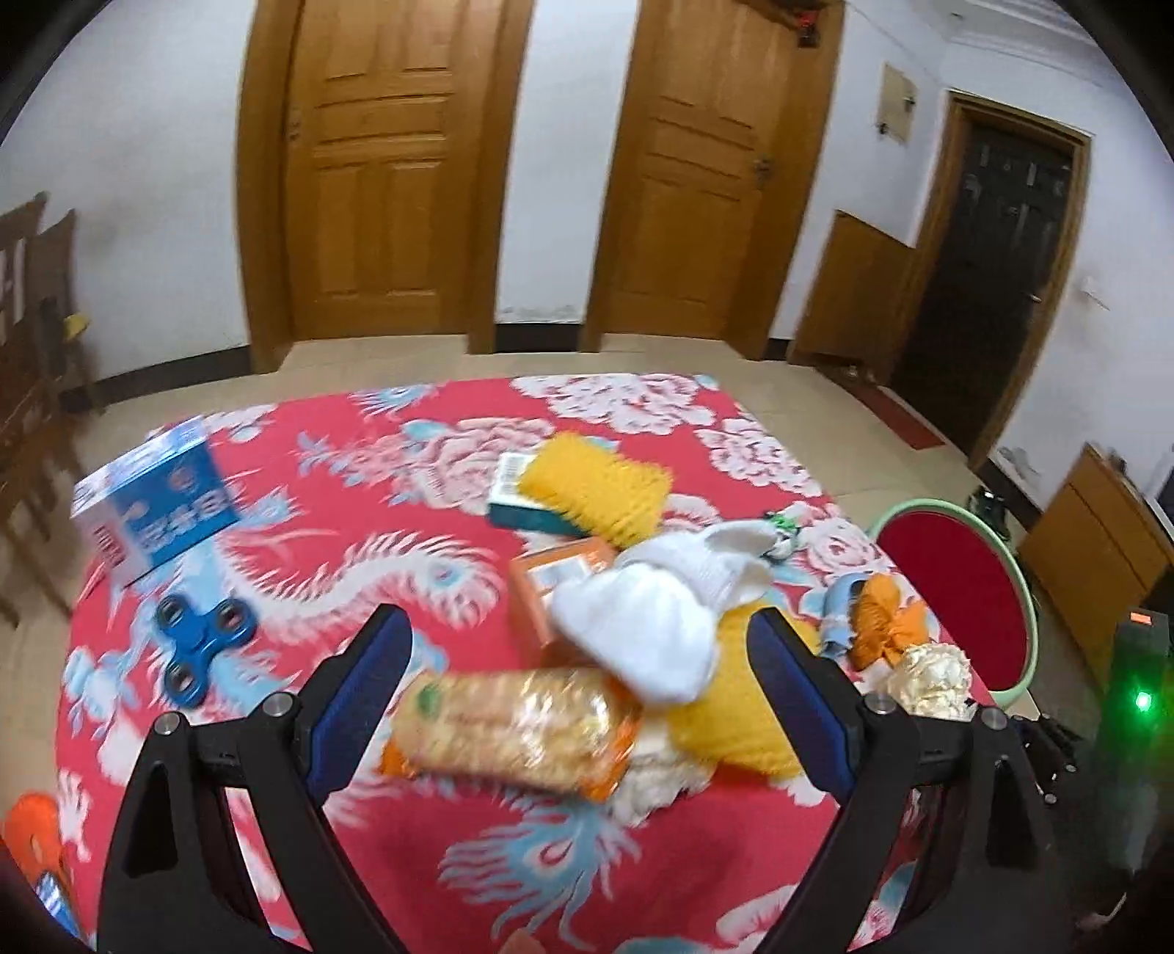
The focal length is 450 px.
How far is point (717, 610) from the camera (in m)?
0.139
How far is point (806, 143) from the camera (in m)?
1.380
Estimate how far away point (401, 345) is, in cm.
168.7
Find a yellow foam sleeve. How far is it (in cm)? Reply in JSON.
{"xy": [609, 494], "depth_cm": 24.9}
